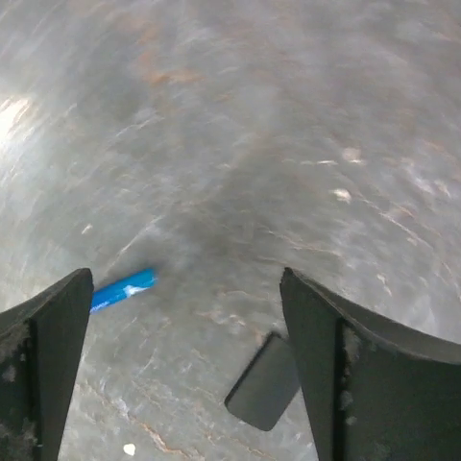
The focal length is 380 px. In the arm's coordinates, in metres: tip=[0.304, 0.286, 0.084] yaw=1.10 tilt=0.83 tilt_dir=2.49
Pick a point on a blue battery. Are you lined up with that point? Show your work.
Blue battery: pixel (122, 288)
Going straight down, the gripper lands at: (162, 254)
Error right in the image ≈ -0.024 m
Error up in the image ≈ -0.018 m
Image right, in the arm's axes = (cos(yaw), sin(yaw)) = (cos(1.10), sin(1.10)) = (0.454, 0.891)
Image up, in the arm's axes = (-sin(yaw), cos(yaw)) = (-0.891, 0.454)
Move = error right × image right + error up × image up = -0.024 × (0.454, 0.891) + (-0.018) × (-0.891, 0.454) = (0.005, -0.030) m
Goal = tip + move = (0.304, 0.286) + (0.005, -0.030) = (0.309, 0.256) m
Length of the move = √(0.005² + (-0.030)²) = 0.030 m
Lined up (within 0.02 m)? 0.030 ≥ 0.02, so no
